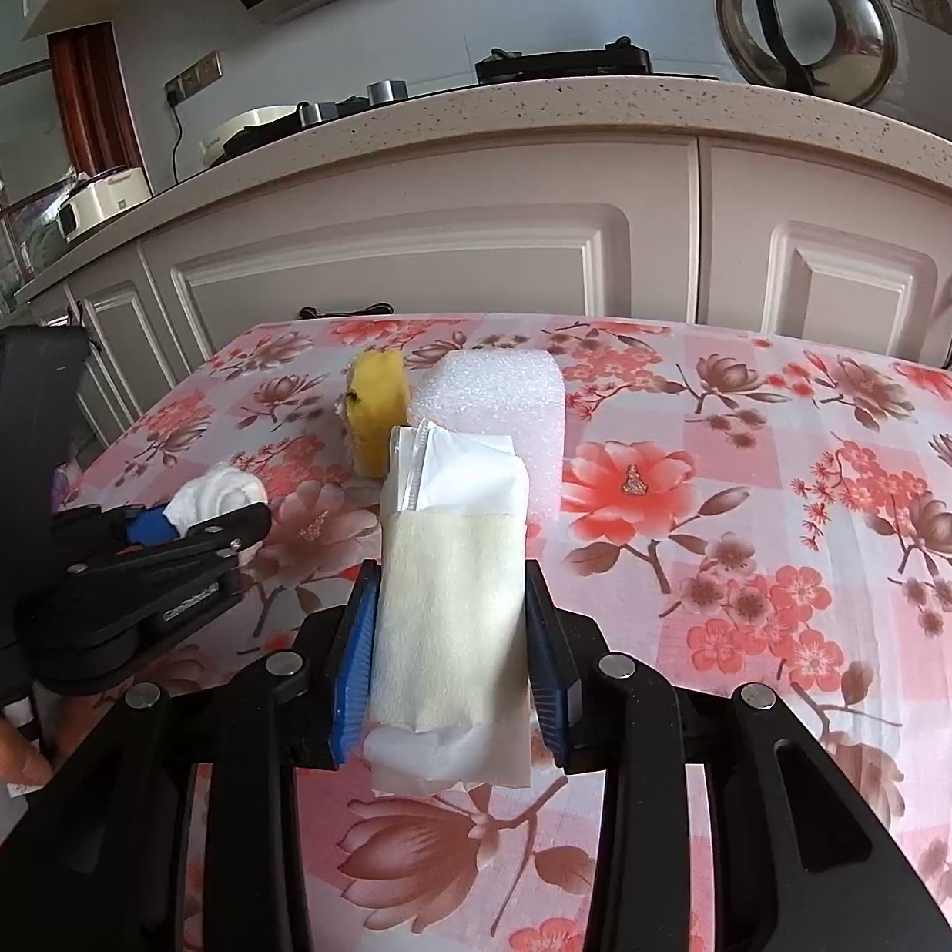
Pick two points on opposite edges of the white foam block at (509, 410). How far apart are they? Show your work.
Real size ≈ 6.6 cm
Opposite edges: (443, 358), (562, 452)
Size in the image = √((562 − 443)² + (452 − 358)²) = 152 px
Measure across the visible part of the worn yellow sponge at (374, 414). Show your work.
Real size ≈ 6.9 cm
Opposite edges: (374, 351), (374, 477)
Size in the image = 477 − 351 = 126 px
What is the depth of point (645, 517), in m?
0.21
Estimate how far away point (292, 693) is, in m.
0.07
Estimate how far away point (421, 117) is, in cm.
30.9
